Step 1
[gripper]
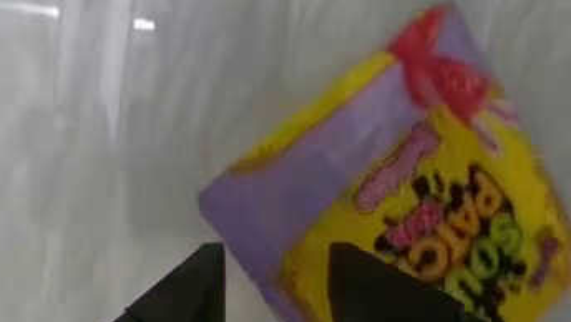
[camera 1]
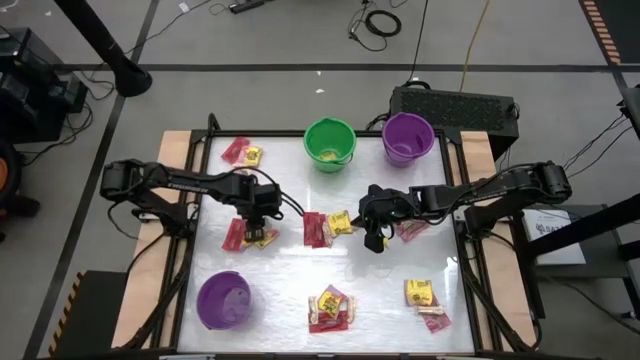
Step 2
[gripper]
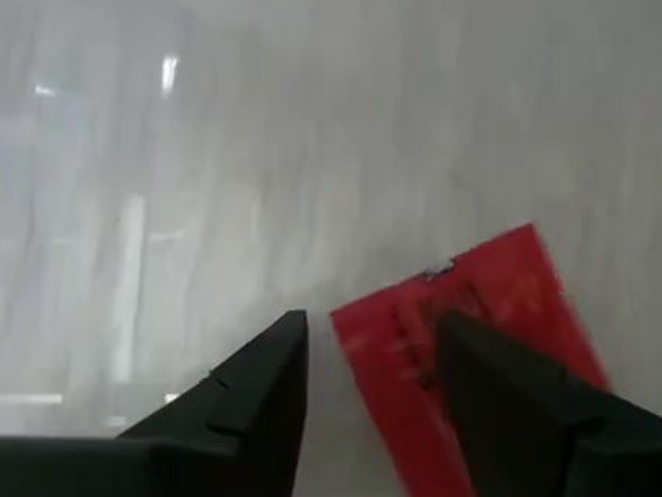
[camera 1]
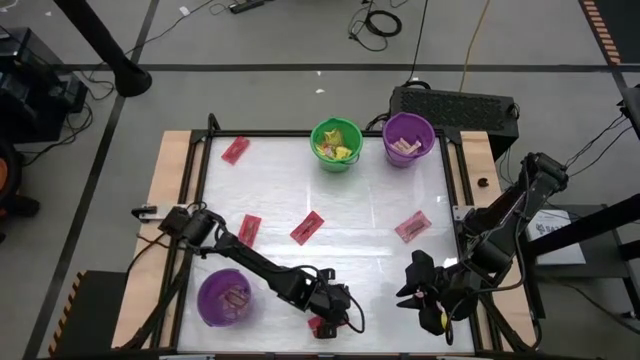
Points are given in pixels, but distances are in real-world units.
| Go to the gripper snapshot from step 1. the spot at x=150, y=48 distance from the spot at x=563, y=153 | 10.2cm |
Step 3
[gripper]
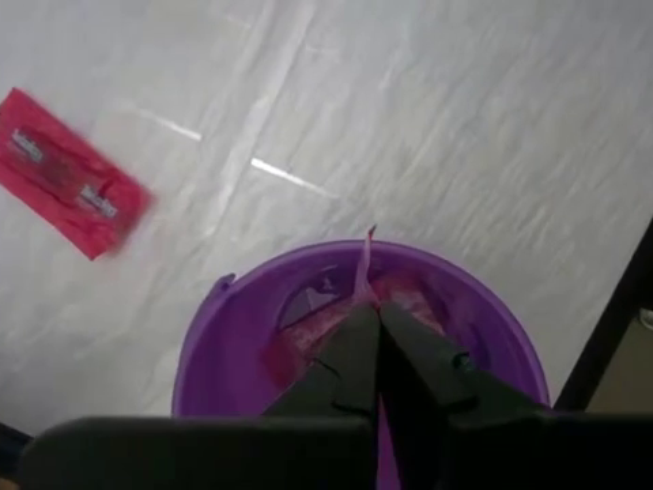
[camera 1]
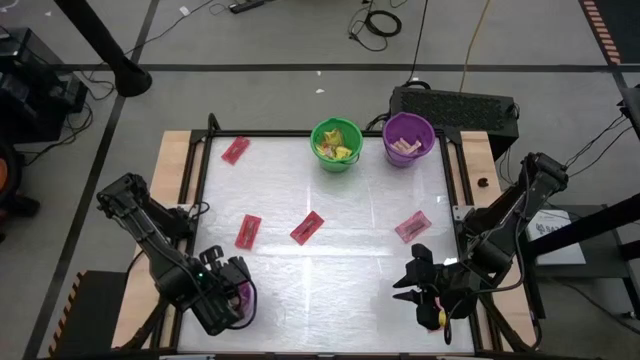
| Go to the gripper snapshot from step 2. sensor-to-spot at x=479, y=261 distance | 11.8cm |
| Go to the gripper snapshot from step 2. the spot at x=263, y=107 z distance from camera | 12.7cm |
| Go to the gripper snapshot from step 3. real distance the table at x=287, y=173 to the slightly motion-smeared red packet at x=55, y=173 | 15.0cm |
